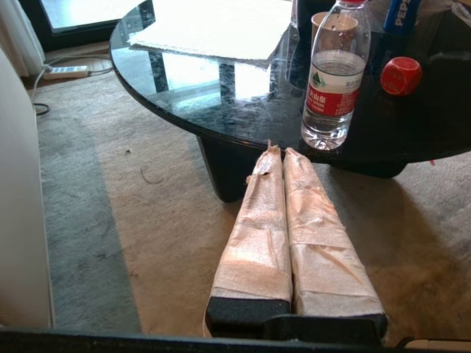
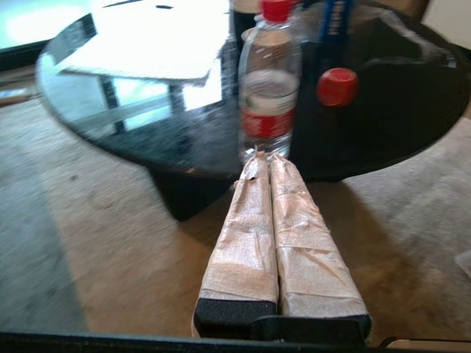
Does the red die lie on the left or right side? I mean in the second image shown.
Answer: Right.
